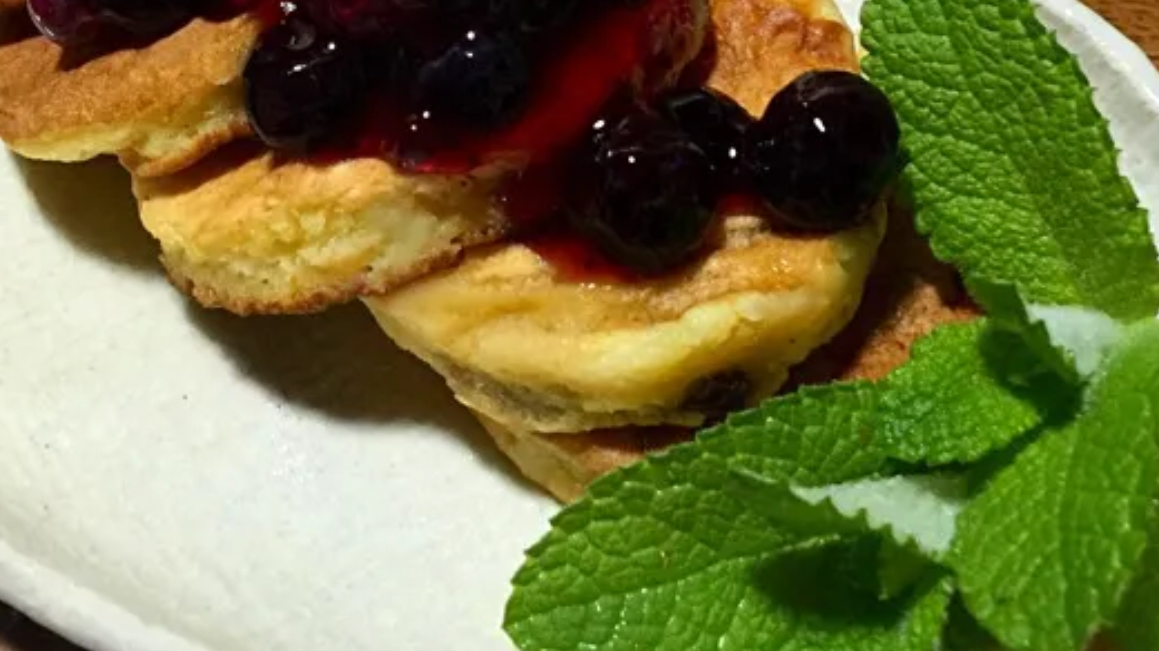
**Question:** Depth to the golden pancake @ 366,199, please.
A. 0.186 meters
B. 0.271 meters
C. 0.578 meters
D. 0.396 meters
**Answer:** B

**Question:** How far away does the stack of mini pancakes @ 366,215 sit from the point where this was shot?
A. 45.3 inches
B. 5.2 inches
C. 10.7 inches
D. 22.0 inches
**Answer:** C

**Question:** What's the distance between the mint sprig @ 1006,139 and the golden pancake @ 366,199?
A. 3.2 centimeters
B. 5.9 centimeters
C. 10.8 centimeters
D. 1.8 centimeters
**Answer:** B

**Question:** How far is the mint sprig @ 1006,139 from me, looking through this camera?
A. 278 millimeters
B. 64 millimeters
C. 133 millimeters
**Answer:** A

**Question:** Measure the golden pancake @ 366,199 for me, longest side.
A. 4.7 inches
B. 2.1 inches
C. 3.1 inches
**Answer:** B

